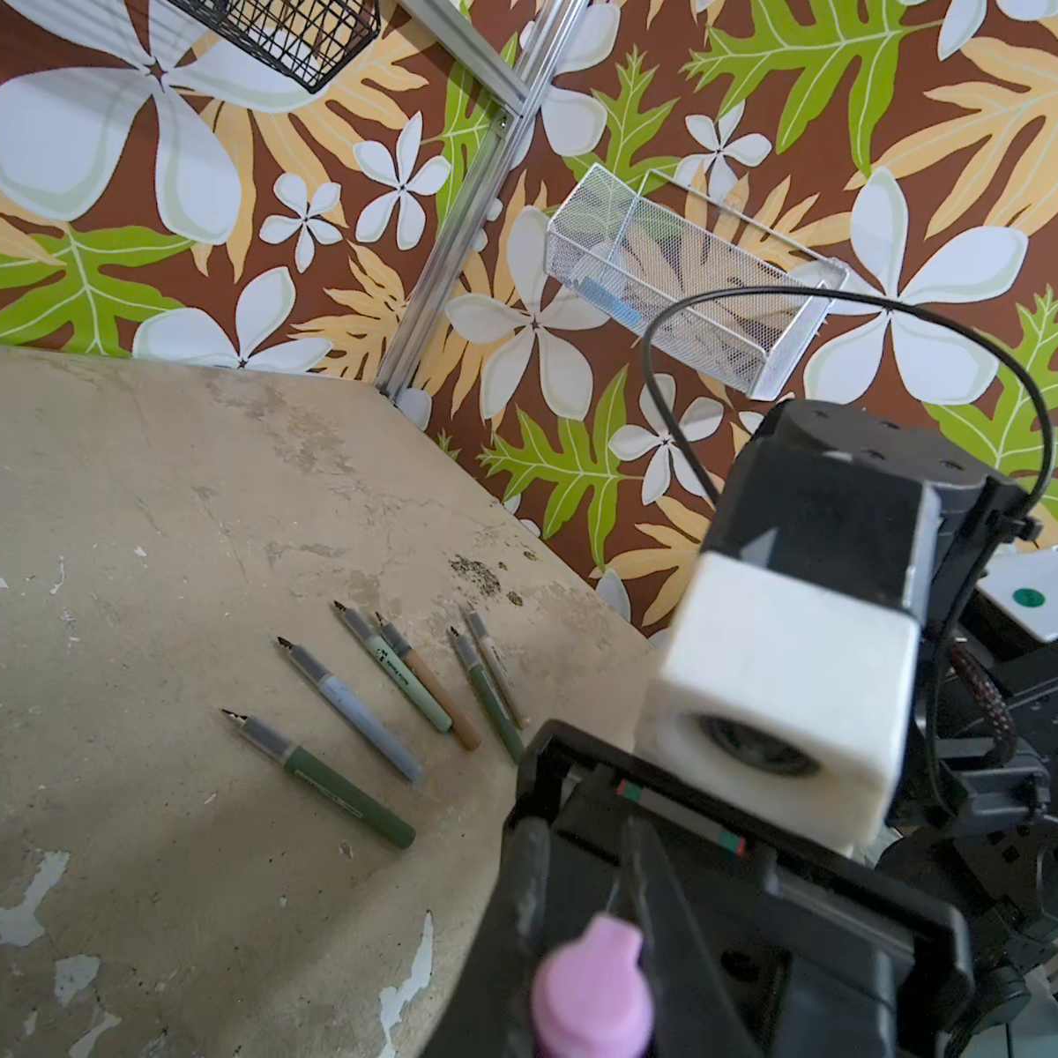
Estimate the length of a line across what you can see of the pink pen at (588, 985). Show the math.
Physical span ≈ 1.2 cm
Opposite edges: (532, 985), (648, 985)
Span in pixels = 648 − 532 = 116 px
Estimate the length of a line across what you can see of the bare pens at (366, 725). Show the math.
Physical span ≈ 12.0 cm
Opposite edges: (283, 638), (417, 778)
Span in pixels = √((417 − 283)² + (778 − 638)²) = 194 px
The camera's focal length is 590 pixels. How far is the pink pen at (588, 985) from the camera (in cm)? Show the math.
Distance = focal length × physical span ÷ span in pixels = 590 × 1.2 ÷ 116 = 6.1 cm
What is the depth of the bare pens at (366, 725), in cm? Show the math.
Distance = focal length × physical span ÷ span in pixels = 590 × 12.0 ÷ 194 = 36.5 cm
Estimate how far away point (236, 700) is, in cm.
33.8
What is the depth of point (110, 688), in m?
0.303
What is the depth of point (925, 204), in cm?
57.9
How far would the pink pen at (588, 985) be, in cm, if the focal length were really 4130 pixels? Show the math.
Distance = focal length × physical span ÷ span in pixels = 4130 × 1.2 ÷ 116 = 42.7 cm
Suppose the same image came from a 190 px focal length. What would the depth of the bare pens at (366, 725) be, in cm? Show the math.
Distance = focal length × physical span ÷ span in pixels = 190 × 12.0 ÷ 194 = 11.8 cm
